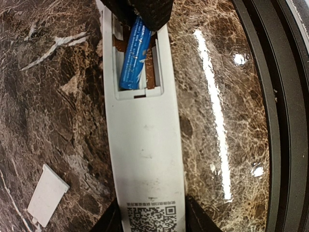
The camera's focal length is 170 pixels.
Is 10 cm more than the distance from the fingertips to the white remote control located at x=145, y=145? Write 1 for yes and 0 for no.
1
